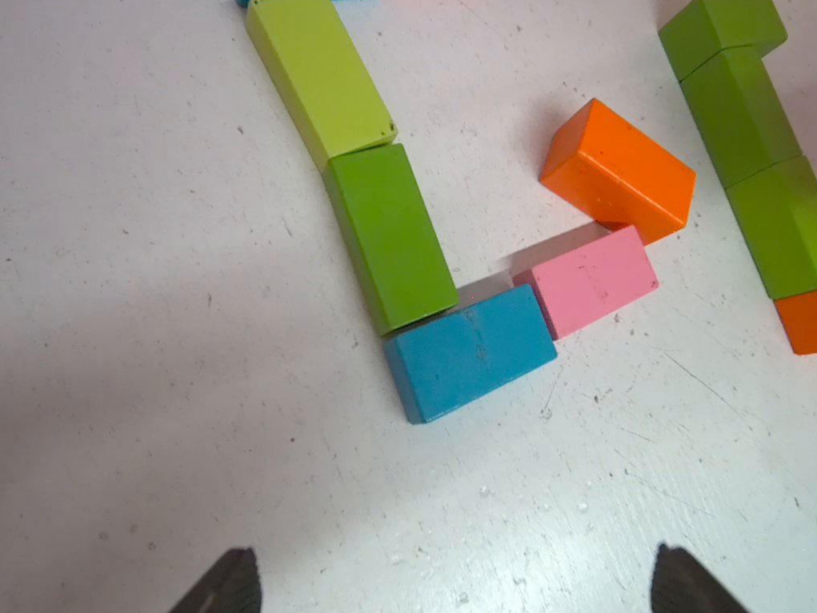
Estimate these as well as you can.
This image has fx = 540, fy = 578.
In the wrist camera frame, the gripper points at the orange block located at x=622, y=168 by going up.
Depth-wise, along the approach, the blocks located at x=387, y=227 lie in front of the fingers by 11 cm.
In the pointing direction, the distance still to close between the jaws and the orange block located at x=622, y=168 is 16 cm.
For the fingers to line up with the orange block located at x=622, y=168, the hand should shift 7 cm right.
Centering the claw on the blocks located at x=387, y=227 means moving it 2 cm left and 2 cm up.
